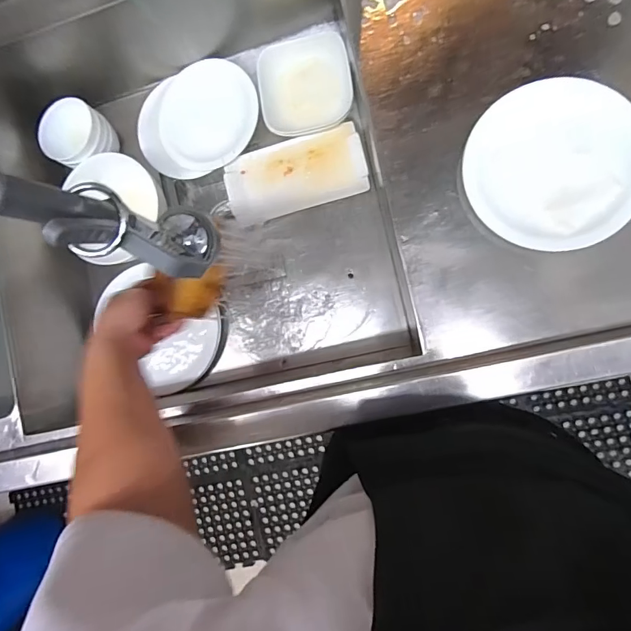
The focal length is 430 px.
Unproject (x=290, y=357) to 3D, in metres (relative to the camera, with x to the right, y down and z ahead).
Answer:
(-0.043, 0.071, 0.738)

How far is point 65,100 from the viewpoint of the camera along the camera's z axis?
69.9cm

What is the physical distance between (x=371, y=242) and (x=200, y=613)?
596 mm

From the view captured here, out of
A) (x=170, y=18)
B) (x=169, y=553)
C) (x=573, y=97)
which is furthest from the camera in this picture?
(x=170, y=18)

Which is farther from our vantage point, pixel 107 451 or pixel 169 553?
pixel 107 451

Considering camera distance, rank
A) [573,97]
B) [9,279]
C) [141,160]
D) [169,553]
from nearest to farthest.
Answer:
[169,553], [573,97], [9,279], [141,160]

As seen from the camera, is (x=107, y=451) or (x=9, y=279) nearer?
(x=107, y=451)

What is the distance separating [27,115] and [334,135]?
545mm

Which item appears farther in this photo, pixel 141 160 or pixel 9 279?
pixel 141 160

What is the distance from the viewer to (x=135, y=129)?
0.768m

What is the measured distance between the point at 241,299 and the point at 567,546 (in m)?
0.585

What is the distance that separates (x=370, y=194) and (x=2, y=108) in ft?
2.119

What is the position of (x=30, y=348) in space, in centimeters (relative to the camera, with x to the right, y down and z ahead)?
(-42.0, 4.7, 63.1)

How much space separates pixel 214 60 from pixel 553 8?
50.1 cm

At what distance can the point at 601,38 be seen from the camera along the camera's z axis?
49.2cm

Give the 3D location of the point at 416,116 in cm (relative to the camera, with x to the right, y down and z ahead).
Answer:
(12.3, -24.4, 53.0)

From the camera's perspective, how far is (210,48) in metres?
0.749

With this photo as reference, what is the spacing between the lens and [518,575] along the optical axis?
237 mm

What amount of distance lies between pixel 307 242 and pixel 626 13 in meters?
0.492

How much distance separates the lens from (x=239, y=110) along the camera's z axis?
713 mm

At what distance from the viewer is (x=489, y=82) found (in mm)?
516

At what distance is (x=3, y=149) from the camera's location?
68.9 centimetres

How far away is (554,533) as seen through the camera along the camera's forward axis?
27.0 cm
